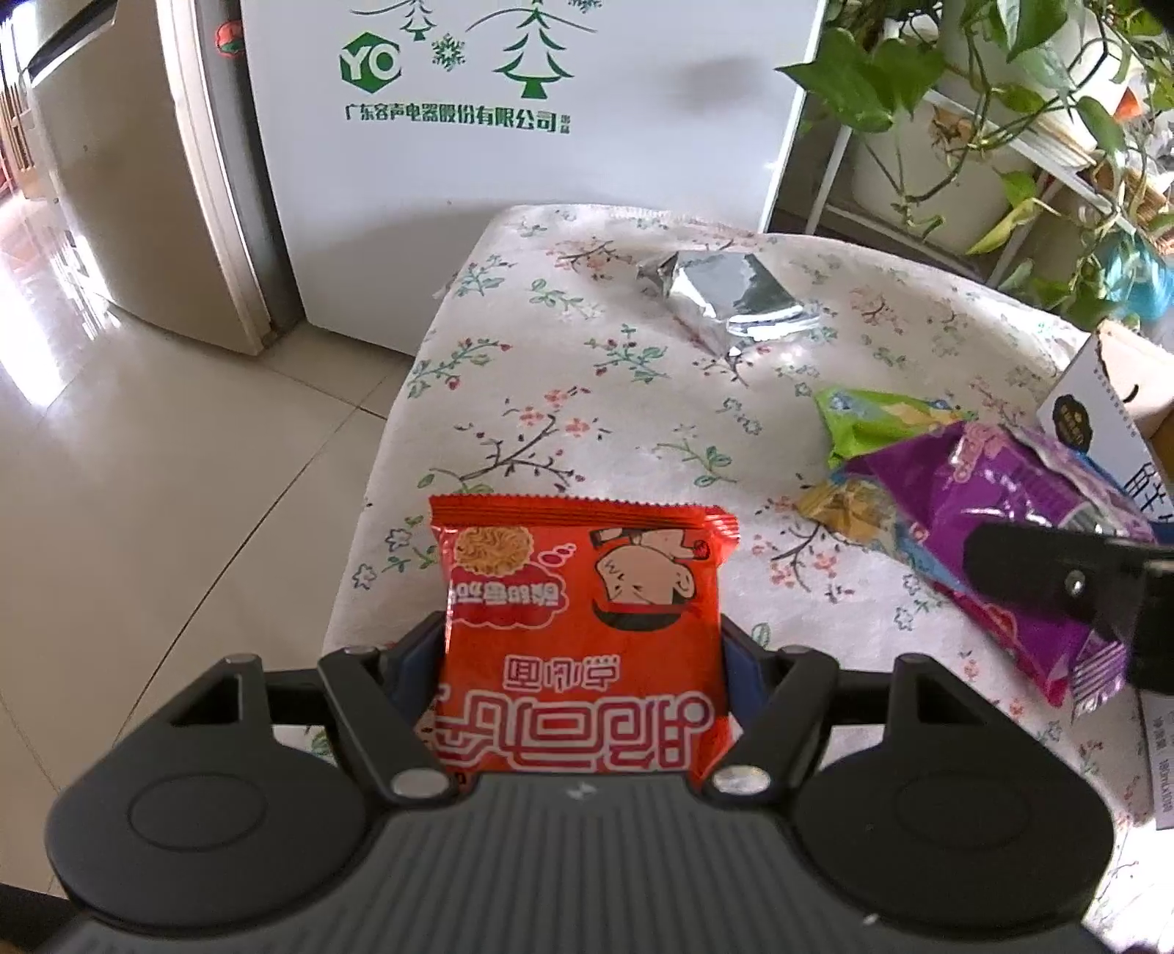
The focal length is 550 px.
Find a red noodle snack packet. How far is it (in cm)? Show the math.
Location: (580, 632)
Opposite edges: (443, 635), (719, 634)
Span in the image = √((719 − 443)² + (635 − 634)²) = 276 px
Real span ≈ 6.7 cm
Depth = focal length × real span / span in the image = 550 × 6.7 / 276 = 13.4 cm
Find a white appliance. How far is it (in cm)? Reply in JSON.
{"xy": [529, 147], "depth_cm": 36.2}
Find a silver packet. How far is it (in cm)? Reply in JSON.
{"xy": [734, 301], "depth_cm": 25.9}
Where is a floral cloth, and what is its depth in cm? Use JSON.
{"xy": [588, 382], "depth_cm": 24.4}
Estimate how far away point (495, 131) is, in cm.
35.9
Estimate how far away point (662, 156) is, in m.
0.336
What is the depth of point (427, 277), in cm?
51.2
